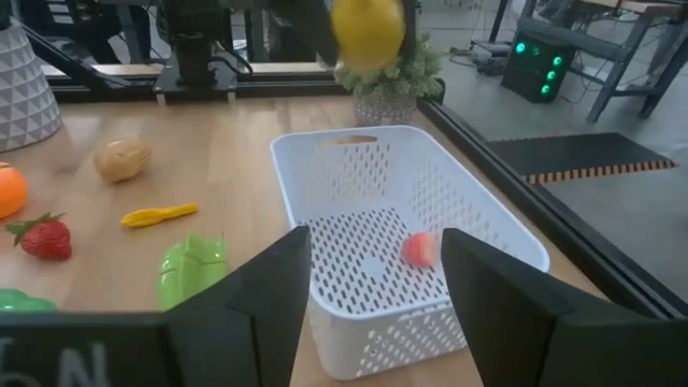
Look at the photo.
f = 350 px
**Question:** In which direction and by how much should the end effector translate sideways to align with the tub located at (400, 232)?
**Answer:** Right by 46 millimetres

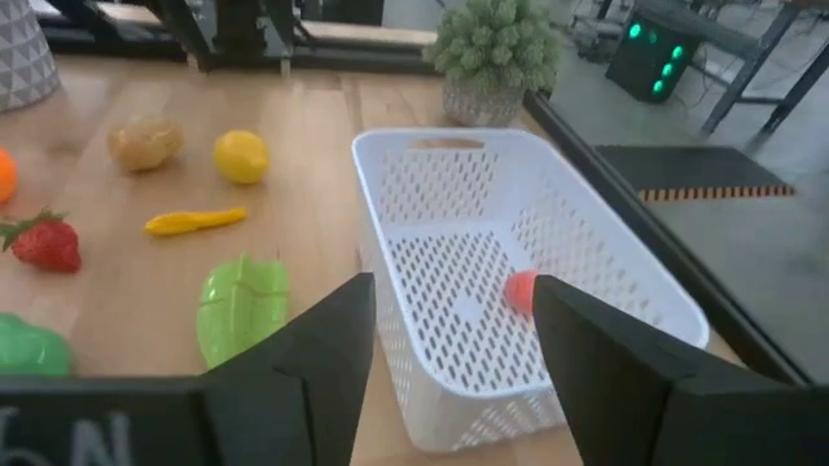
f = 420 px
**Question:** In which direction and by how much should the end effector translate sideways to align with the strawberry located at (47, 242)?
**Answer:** Left by 233 millimetres

